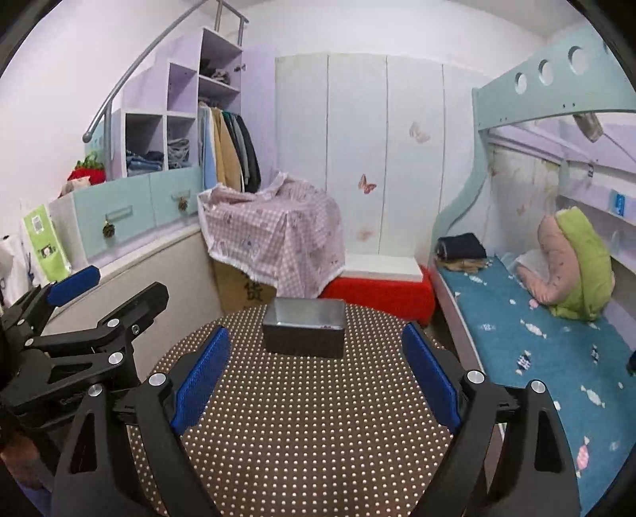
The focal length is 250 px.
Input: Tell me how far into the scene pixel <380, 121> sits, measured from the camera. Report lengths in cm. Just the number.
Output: 139.5
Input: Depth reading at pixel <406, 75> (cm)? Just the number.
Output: 121.1
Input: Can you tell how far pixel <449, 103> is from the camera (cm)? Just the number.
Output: 121.6
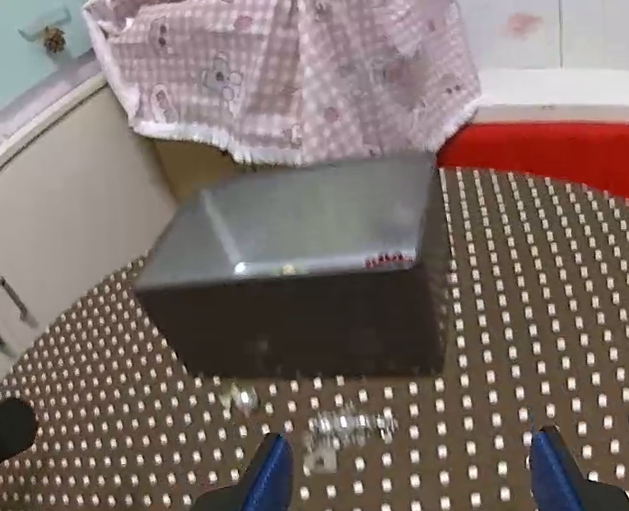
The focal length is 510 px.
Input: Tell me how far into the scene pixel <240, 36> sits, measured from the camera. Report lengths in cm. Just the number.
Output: 78.4
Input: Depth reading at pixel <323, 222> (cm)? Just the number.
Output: 30.4
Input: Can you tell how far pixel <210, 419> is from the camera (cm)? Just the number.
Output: 25.0
